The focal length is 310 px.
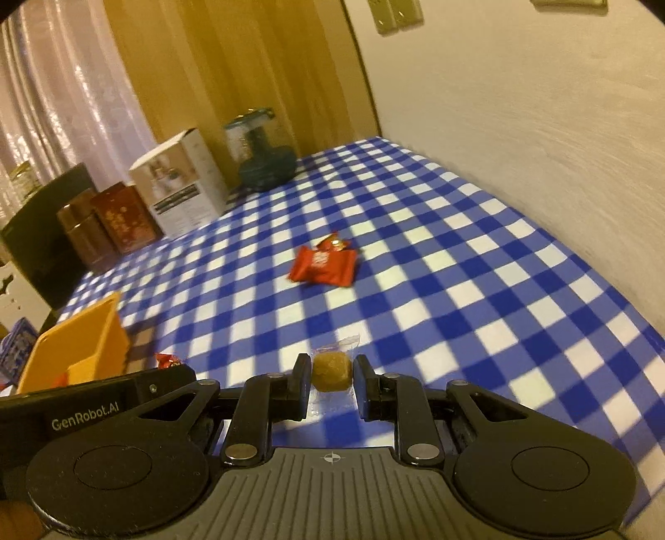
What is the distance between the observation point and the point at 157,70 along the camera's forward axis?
47.6cm

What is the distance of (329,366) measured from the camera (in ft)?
0.424

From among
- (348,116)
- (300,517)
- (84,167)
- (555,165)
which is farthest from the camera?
(84,167)

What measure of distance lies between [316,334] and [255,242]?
0.231 metres

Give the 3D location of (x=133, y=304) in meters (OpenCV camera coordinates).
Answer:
(-0.331, 0.029, 0.445)

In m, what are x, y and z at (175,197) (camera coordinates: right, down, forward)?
(-0.306, -0.178, 0.539)

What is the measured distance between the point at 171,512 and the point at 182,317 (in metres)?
0.376

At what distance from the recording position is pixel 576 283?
224 millimetres

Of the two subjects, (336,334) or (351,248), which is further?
(351,248)

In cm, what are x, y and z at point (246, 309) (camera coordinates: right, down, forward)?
(-9.6, 2.5, 34.3)

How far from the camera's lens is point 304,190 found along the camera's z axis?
0.558 metres

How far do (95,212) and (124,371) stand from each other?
1.488 ft

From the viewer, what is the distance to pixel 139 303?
441 mm

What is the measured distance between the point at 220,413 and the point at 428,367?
0.179 meters

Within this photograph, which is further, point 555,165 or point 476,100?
point 476,100

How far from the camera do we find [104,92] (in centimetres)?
100.2

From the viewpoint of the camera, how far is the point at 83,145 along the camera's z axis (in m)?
1.128

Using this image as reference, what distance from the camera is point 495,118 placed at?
0.966ft

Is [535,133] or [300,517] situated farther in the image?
[535,133]

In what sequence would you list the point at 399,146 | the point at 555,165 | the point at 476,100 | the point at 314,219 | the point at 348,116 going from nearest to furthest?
the point at 555,165 < the point at 476,100 < the point at 314,219 < the point at 399,146 < the point at 348,116

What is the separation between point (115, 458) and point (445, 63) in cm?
48.6

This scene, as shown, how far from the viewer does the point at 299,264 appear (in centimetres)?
33.3

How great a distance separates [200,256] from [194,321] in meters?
0.169
